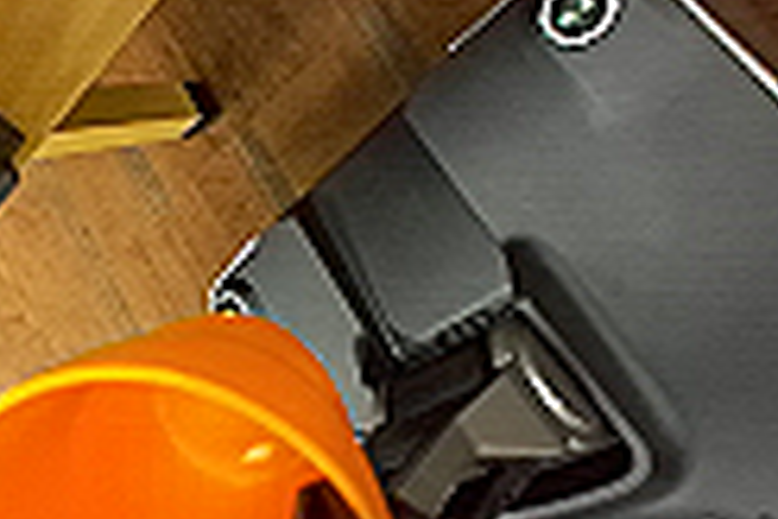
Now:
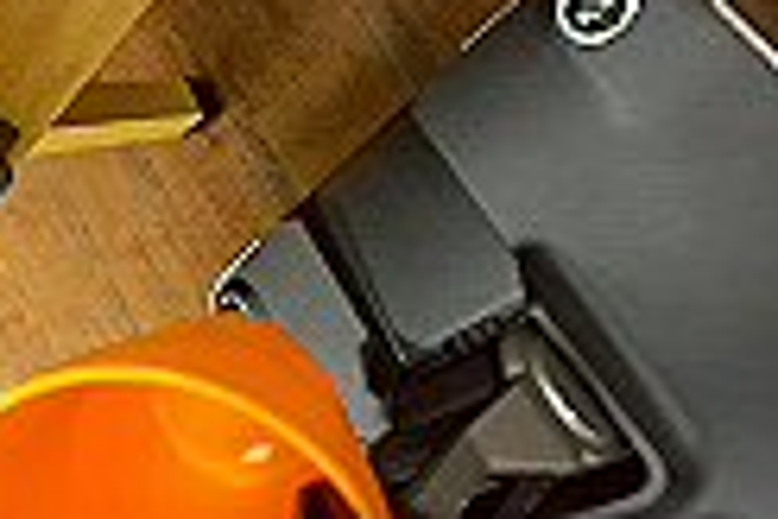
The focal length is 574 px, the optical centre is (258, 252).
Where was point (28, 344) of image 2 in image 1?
[29, 345]
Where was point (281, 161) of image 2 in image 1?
[276, 161]
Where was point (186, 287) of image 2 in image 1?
[186, 287]
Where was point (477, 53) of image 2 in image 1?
[465, 54]
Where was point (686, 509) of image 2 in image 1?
[667, 496]
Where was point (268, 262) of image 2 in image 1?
[267, 261]
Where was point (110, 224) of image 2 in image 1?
[110, 225]
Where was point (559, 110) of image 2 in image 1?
[544, 110]
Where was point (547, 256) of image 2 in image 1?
[533, 250]
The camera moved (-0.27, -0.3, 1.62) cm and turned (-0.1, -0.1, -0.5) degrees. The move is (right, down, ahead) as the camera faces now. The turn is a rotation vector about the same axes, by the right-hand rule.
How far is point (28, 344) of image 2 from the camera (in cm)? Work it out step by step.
In image 1: (29, 345)
Lens distortion: small
Without the rotation = (29, 345) rotated by (0.1, 0.1, 0.5) degrees = (29, 342)
Shift in y = 342 - 344 = -2 px, too small to triangulate
Estimated depth ≈ 185.9 cm
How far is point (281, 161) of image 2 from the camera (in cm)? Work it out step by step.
In image 1: (276, 161)
Lens distortion: small
Without the rotation = (276, 161) rotated by (0.1, 0.1, 0.5) degrees = (278, 160)
Shift in x = 278 - 281 = -3 px, too small to triangulate
Estimated depth ≈ 101.7 cm
